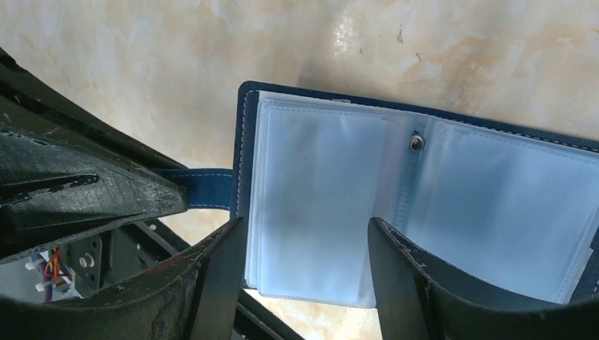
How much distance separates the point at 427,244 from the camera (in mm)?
146

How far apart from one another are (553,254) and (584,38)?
77 mm

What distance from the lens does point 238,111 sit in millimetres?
147

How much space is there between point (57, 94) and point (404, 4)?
0.145 metres

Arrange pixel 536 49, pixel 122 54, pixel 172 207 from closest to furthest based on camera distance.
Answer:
pixel 536 49, pixel 172 207, pixel 122 54

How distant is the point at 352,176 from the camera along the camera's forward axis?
14.6 cm

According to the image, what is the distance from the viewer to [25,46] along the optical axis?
1.037ft

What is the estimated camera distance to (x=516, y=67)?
0.405 ft

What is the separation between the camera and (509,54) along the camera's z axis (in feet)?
0.406

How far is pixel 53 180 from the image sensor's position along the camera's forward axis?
0.444 feet

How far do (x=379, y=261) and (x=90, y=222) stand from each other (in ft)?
0.389

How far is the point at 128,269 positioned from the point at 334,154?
245 millimetres

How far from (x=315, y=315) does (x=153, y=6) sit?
0.212 metres

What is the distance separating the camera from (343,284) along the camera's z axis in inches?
6.46

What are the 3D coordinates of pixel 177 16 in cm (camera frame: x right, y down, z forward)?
(-7.2, -9.1, 20.9)

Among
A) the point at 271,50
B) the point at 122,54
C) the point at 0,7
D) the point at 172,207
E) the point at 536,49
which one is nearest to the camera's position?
the point at 536,49

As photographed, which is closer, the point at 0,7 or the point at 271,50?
the point at 271,50

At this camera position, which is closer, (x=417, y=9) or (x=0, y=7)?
(x=417, y=9)

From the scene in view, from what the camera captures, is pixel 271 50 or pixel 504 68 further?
pixel 271 50

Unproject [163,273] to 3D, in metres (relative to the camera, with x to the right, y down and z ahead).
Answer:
(-0.034, 0.025, 0.086)

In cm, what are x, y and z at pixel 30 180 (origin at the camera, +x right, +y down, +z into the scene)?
(-10.2, 0.4, 13.4)

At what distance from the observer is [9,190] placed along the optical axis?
0.432 ft

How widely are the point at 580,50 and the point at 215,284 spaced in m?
0.140
